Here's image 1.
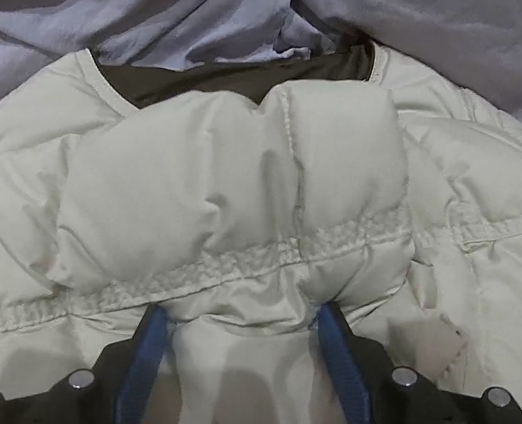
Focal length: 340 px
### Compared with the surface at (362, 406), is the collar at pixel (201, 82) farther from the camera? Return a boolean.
True

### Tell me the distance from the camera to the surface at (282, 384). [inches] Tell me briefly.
Close to 4.0 inches.

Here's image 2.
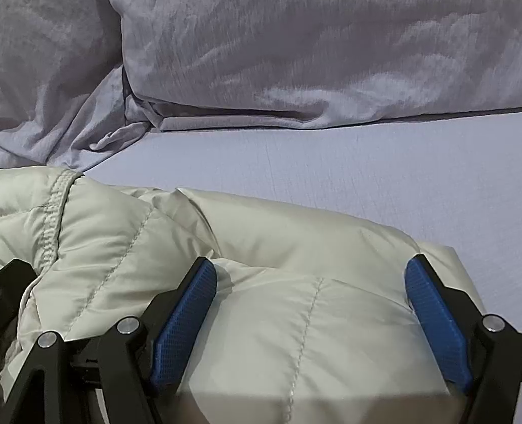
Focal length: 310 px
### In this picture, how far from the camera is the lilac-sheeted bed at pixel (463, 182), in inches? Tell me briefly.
Roughly 7.3 inches from the viewpoint.

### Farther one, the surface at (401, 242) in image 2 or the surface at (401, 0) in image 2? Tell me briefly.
The surface at (401, 0) in image 2, it's more distant.

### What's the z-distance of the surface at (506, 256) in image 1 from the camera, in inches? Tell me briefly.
5.6 inches.

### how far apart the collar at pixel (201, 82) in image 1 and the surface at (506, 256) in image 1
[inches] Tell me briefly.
Looks like 7.9 inches.

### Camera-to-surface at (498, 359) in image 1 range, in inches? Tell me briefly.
I'd say 4.6 inches.

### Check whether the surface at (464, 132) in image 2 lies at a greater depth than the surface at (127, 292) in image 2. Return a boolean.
True

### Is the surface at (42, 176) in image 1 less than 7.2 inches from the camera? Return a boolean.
True

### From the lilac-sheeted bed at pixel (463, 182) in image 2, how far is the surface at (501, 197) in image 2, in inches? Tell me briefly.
I'd say 1.2 inches.

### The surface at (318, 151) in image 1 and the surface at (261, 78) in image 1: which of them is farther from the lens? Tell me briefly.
Probably the surface at (261, 78) in image 1.

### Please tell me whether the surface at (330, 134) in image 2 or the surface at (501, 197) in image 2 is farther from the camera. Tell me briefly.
the surface at (330, 134) in image 2

